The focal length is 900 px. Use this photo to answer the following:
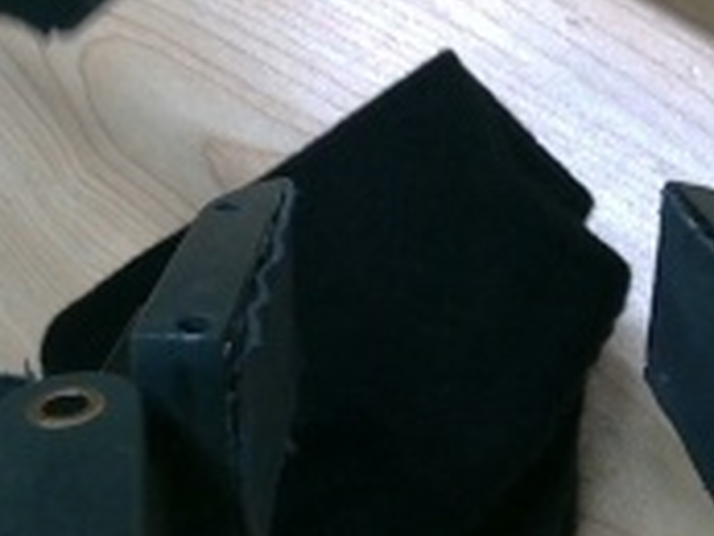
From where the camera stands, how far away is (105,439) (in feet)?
0.215

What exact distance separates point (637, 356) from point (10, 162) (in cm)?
14.0

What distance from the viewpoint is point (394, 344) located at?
149 millimetres

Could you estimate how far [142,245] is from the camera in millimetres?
184

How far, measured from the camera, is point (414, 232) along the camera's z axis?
15.2 cm

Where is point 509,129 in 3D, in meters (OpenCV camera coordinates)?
(0.028, -0.025, 0.159)

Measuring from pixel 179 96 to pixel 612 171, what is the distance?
92 mm

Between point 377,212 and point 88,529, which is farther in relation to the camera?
point 377,212

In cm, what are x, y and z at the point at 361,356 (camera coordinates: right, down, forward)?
(0.1, 1.4, 14.9)

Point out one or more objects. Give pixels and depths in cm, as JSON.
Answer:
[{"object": "cloth", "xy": [435, 298], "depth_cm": 15.1}]

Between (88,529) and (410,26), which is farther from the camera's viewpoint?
(410,26)

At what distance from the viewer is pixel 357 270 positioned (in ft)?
0.501

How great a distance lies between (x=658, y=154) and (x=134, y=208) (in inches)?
4.12

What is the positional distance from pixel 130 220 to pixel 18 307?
3.0 cm

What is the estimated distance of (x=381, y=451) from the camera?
0.149m

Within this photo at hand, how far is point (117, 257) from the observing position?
0.609 ft

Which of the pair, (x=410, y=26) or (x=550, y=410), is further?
(x=410, y=26)

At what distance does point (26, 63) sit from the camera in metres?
0.207
